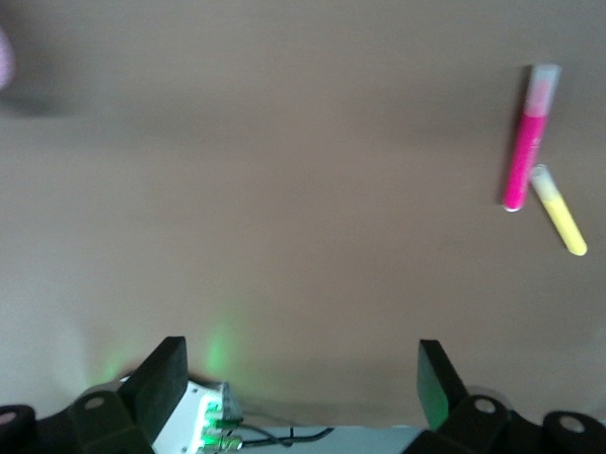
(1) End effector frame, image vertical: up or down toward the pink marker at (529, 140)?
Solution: Up
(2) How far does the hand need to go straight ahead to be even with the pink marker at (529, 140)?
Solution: 15.5 centimetres
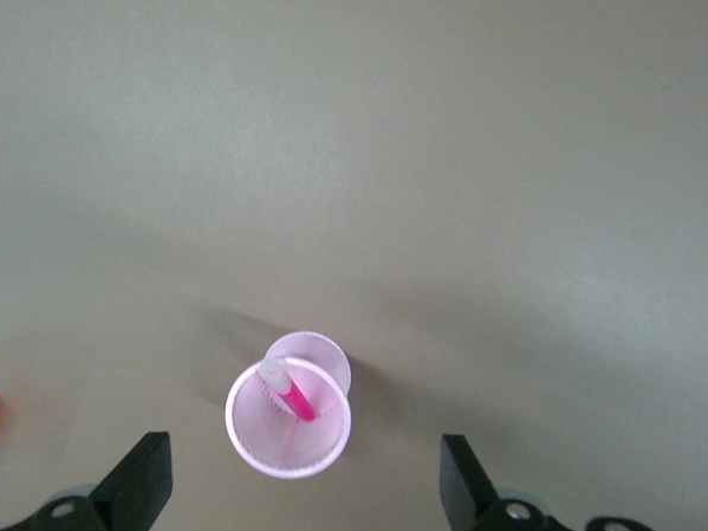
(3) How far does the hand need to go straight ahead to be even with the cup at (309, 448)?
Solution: 18.5 centimetres
